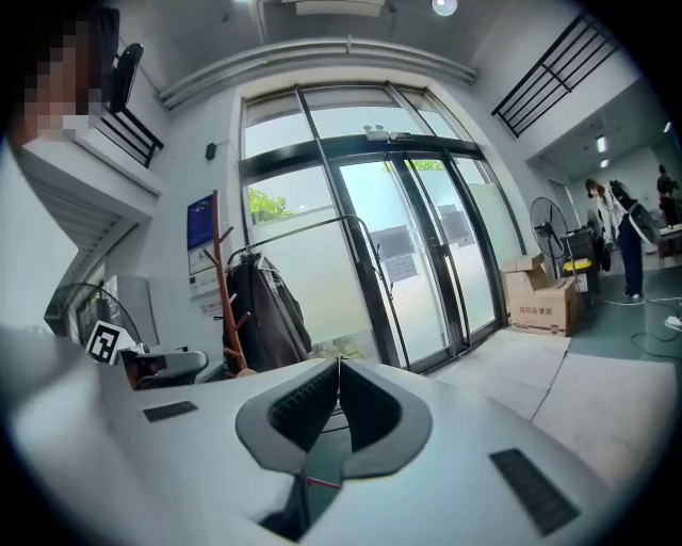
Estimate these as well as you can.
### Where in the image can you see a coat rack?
column 226, row 301

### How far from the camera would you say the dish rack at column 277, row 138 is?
not in this picture

